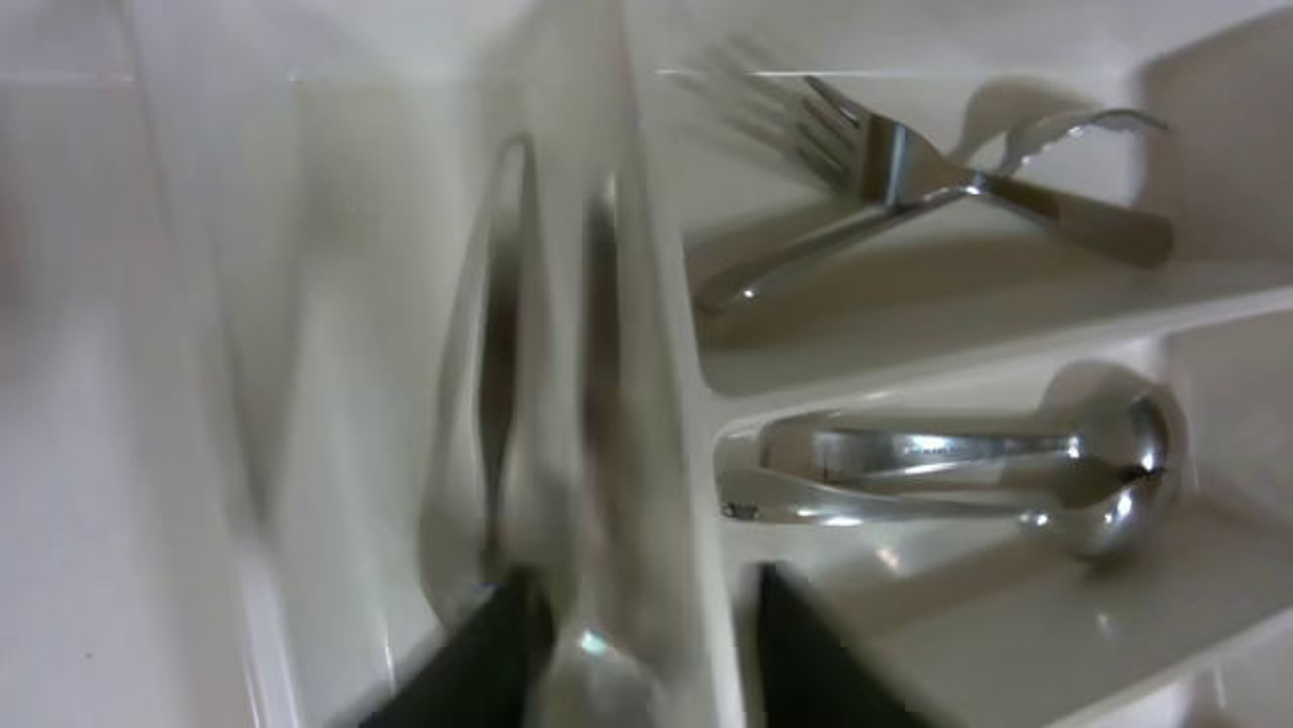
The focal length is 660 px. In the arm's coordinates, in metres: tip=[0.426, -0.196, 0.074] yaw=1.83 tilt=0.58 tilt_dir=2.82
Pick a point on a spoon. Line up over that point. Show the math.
Spoon: at (819, 451)
Where the gripper would land: (540, 501)
Error right in the image ≈ 0.084 m
Error up in the image ≈ 0.011 m
Image right, in the arm's axes = (cos(yaw), sin(yaw)) = (cos(1.83), sin(1.83)) = (-0.256, 0.967)
Image up, in the arm's axes = (-sin(yaw), cos(yaw)) = (-0.967, -0.256)
Move = error right * image right + error up * image up = 0.084 * (-0.256, 0.967) + 0.011 * (-0.967, -0.256) = (-0.032, 0.078) m
Target = tip + move = (0.426, -0.196) + (-0.032, 0.078) = (0.394, -0.118) m
Distance to move = sqrt((-0.032)^2 + 0.078^2) = 0.084 m
Lined up to begin with (within 0.02 m)? 0.084 >= 0.02, so no
